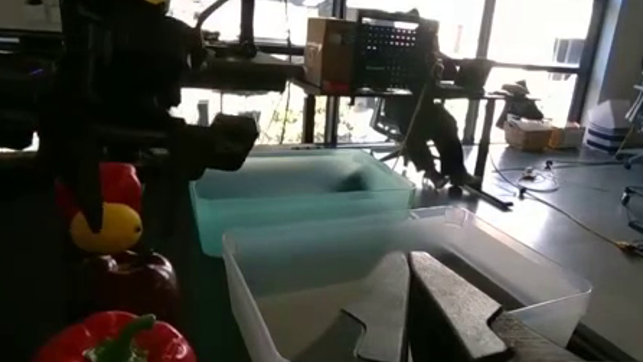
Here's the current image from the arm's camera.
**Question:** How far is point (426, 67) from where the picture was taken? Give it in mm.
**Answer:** About 2684 mm

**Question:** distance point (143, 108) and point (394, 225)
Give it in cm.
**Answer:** About 24.9 cm

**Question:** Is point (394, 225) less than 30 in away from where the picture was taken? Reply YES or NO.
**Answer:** YES

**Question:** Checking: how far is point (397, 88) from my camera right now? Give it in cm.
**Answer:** About 269.3 cm

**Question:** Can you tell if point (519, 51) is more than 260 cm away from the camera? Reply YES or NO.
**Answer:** YES

